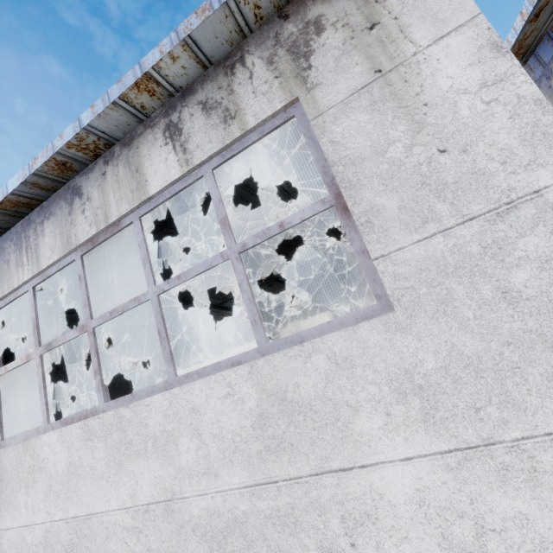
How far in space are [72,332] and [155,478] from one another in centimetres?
208

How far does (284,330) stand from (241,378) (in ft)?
56.7

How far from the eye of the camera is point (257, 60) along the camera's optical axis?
2.78 metres

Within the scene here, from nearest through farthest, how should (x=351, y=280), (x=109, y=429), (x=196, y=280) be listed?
(x=109, y=429) → (x=196, y=280) → (x=351, y=280)

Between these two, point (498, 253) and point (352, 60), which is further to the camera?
point (352, 60)

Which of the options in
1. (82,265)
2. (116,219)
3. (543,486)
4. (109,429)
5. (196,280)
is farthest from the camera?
(196,280)

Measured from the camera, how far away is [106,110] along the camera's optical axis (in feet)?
10.0

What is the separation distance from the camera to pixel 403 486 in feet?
6.22

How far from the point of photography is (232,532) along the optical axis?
7.68 ft

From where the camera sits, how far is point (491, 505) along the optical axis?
170cm

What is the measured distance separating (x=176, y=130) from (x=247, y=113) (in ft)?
2.99

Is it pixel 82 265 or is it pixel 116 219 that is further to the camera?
pixel 82 265

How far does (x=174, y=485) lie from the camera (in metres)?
2.62

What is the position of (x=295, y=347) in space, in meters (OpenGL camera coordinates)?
(0.15, -0.59, -2.30)

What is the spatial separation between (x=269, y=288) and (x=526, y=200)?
14.4 m

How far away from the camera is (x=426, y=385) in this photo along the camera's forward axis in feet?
6.25

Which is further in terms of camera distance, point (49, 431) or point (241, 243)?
point (49, 431)

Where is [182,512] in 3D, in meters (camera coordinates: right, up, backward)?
(-0.86, -2.18, -2.55)

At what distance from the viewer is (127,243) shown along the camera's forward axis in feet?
20.3

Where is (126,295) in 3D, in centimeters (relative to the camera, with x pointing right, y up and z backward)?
(-542, -70, -1000)

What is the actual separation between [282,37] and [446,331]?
3.02 metres

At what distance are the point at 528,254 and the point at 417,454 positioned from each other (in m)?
1.50

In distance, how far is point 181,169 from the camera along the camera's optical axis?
119 inches
